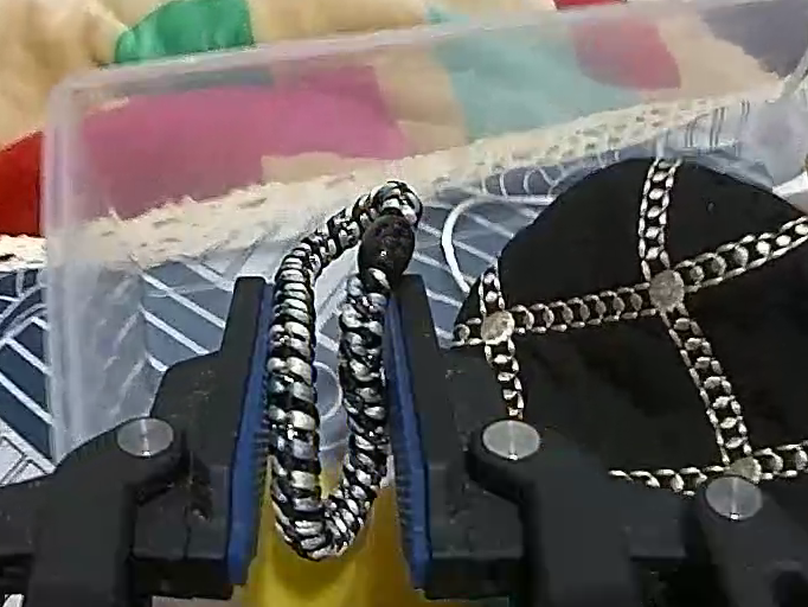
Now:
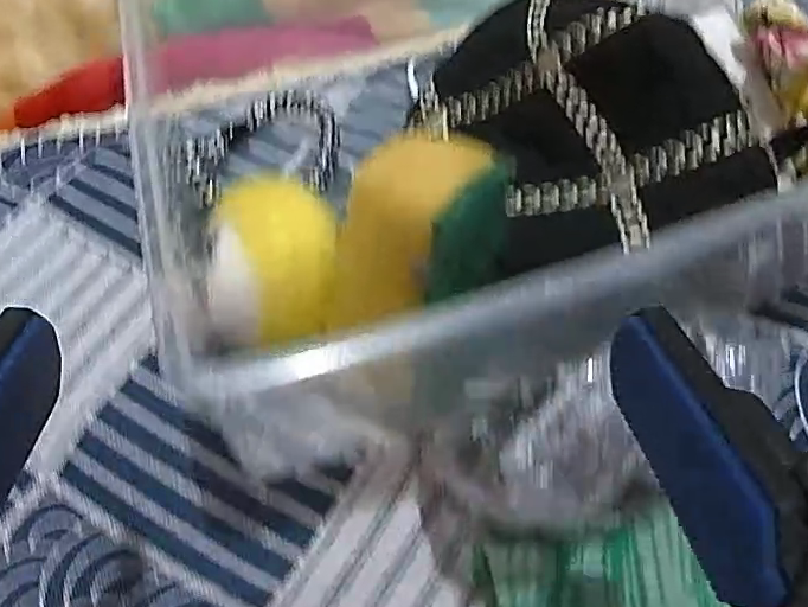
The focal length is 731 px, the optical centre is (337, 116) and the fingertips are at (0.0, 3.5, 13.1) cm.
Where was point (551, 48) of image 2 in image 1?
[672, 277]
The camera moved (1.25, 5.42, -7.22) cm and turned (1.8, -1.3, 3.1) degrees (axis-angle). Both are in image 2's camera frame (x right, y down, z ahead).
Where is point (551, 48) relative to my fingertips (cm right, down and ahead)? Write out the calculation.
Same point in image 1: (672, 277)
Lens distortion: noticeable, but triangulation still works here
With the camera's turn undone = (672, 277) rotated by (-1.8, 1.3, -3.1) degrees = (704, 284)
Parallax in y = 284 - 48 = 236 px
Pixels from centre = 284 - 116 = 168 px
Depth = (focal length * move down - pixels from centre * move ahead) / parallax = (731 * 5.42 - 168 * (-7.22)) / 236 = (3962.02 - (-1212.96)) / 236 = 5174.98 / 236 = 21.9 cm
Right of the camera: about 6.6 cm
Down from the camera: about -2.1 cm
Offset = (right, down, depth) - fingertips = (6.6, -2.1, 21.9) - (0.0, 3.5, 13.1) = (6.6, -5.6, 8.8) cm
Would closing now pinch that exact spot? no
